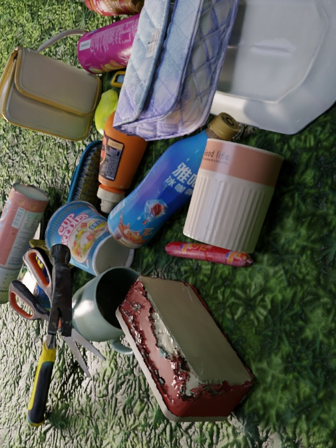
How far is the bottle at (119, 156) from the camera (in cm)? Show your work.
Endpoints: (116, 111), (100, 205)
True size ≈ 13.8 cm
Size in pixels = √((116 − 100)² + (205 − 111)²) = 95 px
Focal length ≈ 610 px
Distance = focal length × true size / size in pixels = 610 × 13.8 / 95 = 88.6 cm
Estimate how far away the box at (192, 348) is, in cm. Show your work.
Endpoints: (134, 283), (225, 419)
True size ≈ 18.0 cm
Size in pixels = √((225 − 134)² + (419 − 283)²) = 164 px
Distance = focal length × true size / size in pixels = 610 × 18.0 / 164 = 67.0 cm
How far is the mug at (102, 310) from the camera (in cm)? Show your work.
Endpoints: (122, 266), (122, 354)
True size ≈ 11.6 cm
Size in pixels = 354 − 266 = 88 px
Distance = focal length × true size / size in pixels = 610 × 11.6 / 88 = 80.4 cm
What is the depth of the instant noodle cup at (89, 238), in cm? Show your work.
Endpoints: (52, 214), (129, 267)
True size ≈ 13.3 cm
Size in pixels = √((129 − 52)² + (267 − 214)²) = 93 px
Distance = focal length × true size / size in pixels = 610 × 13.3 / 93 = 87.2 cm
